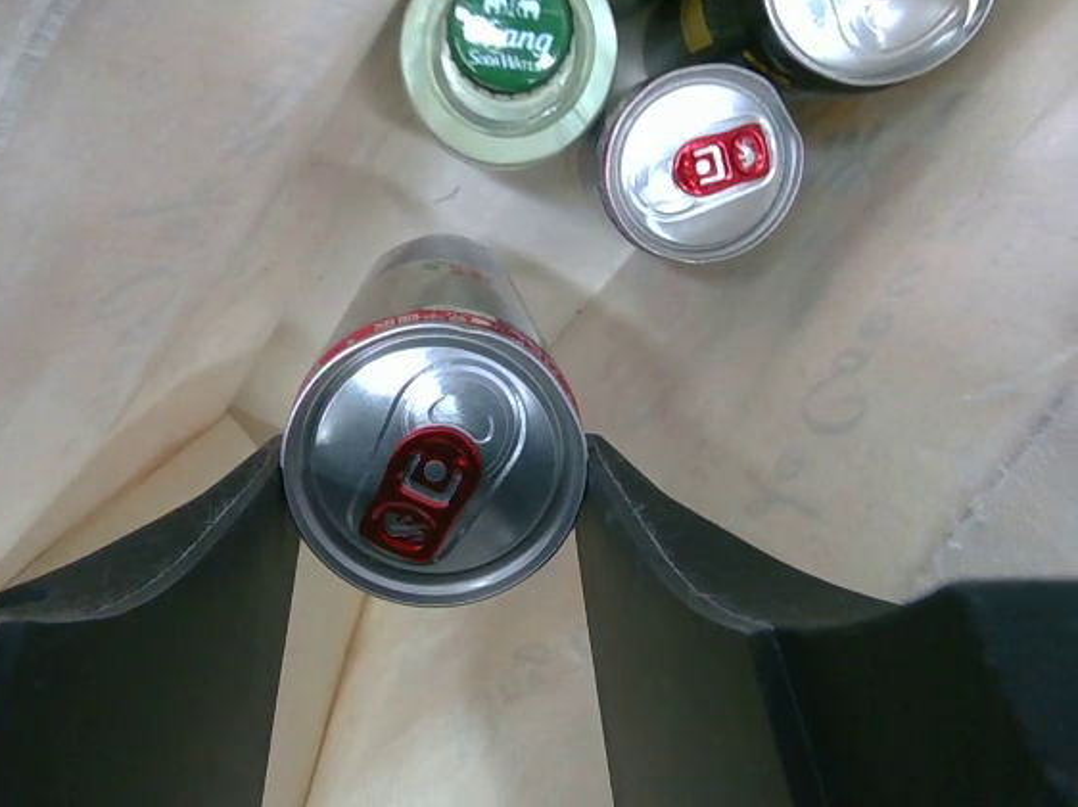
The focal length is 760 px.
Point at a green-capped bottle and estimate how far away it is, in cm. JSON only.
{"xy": [509, 41], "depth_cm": 15.8}
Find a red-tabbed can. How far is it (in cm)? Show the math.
Location: (436, 453)
Endpoints: (289, 507), (553, 362)
Apparent size = sqrt((553 - 289)^2 + (507 - 362)^2) = 301 px
True size ≈ 5.1 cm
Depth = focal length * true size / apparent size = 760 * 5.1 / 301 = 12.9 cm
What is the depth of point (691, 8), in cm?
22.5
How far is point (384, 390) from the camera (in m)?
0.125
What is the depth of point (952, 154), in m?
0.167
